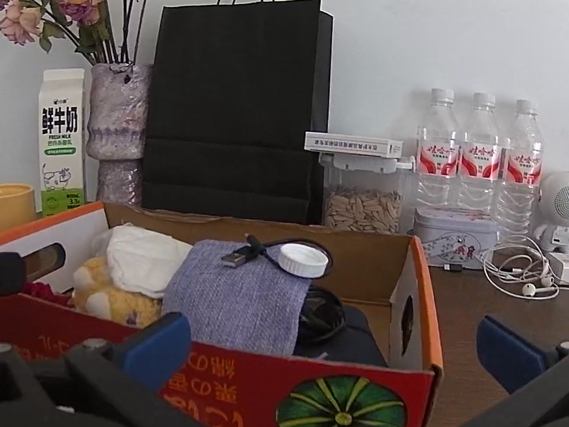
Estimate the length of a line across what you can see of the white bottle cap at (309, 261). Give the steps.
Actual span ≈ 2.9 cm
Edge pixels: (280, 255), (327, 266)
Span in the image = √((327 - 280)² + (266 - 255)²) = 48 px
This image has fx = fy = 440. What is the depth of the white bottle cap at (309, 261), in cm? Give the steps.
Depth = focal length × actual span / span in the image = 440 × 2.9 / 48 = 26.6 cm
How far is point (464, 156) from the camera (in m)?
0.59
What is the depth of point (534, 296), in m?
0.45
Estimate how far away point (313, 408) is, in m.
0.18
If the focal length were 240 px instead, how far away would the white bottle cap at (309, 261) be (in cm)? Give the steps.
Depth = focal length × actual span / span in the image = 240 × 2.9 / 48 = 14.5 cm
